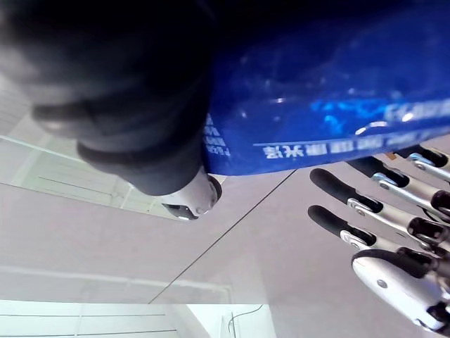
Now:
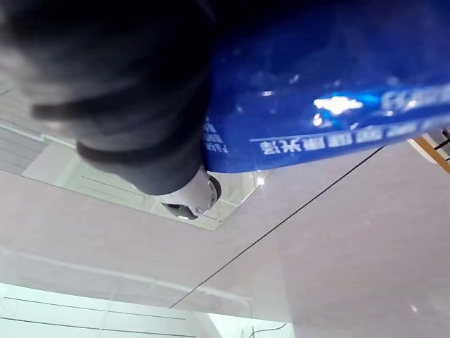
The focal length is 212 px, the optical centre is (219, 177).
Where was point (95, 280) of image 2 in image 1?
[66, 285]
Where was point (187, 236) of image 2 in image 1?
[161, 230]
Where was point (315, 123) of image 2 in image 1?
moved
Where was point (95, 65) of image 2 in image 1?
on the gripper
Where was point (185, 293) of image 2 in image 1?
[162, 289]
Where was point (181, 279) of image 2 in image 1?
[157, 274]
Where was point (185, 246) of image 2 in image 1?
[160, 240]
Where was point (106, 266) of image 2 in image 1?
[77, 269]
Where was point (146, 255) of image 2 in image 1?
[120, 254]
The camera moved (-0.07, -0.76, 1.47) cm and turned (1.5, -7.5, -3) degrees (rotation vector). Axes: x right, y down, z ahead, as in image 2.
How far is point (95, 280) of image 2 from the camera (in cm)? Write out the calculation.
In image 1: (66, 285)
Lens distortion: small
Without the rotation = (66, 285) rotated by (-1.5, 7.5, 3) degrees = (98, 276)
Shift in y = 276 - 280 = -4 px, too small to triangulate
Estimated depth ≈ 75.8 cm
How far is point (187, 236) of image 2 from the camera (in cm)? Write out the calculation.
In image 1: (161, 230)
Lens distortion: small
Without the rotation = (161, 230) rotated by (-1.5, 7.5, 3) degrees = (187, 232)
Shift in y = 232 - 236 = -4 px, too small to triangulate
Estimated depth ≈ 60.0 cm
